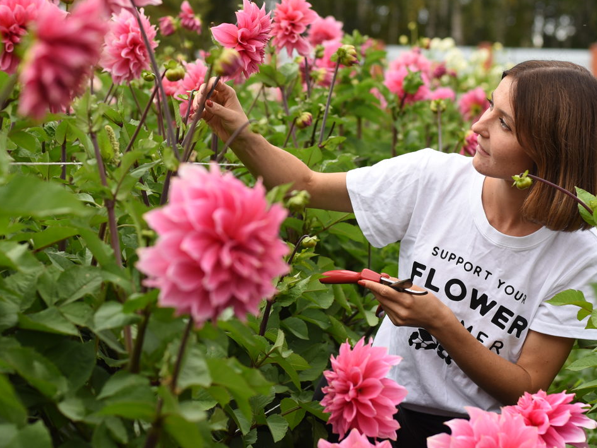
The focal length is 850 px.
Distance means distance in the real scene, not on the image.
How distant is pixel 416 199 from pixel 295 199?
0.99m

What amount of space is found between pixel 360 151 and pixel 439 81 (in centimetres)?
146

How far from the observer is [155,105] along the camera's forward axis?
2.22 metres

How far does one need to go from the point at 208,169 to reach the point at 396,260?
3.84 ft

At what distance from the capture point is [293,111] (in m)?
2.40

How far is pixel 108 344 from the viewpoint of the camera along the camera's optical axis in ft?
3.69

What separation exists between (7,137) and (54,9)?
0.37m

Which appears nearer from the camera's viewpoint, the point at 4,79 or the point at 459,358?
the point at 4,79

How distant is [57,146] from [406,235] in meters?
0.86

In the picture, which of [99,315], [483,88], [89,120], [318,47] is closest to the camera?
[99,315]

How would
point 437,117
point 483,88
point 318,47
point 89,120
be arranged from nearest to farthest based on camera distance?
point 89,120 → point 318,47 → point 437,117 → point 483,88

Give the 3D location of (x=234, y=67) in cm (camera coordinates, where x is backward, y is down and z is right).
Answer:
(-136, -25, -10)

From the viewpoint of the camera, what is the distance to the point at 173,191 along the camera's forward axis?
34.3 inches

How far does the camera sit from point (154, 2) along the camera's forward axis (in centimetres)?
109

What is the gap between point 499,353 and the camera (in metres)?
1.96

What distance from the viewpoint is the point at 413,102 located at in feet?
10.4

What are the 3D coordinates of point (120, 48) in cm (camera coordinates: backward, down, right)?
(-148, -31, -31)

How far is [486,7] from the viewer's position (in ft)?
64.4

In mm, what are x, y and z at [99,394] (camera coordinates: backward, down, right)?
(-1031, 206, -240)

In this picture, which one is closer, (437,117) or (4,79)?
(4,79)

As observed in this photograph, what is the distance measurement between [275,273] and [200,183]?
0.12 metres

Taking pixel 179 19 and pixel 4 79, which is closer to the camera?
pixel 4 79

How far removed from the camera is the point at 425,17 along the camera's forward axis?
20.2 m
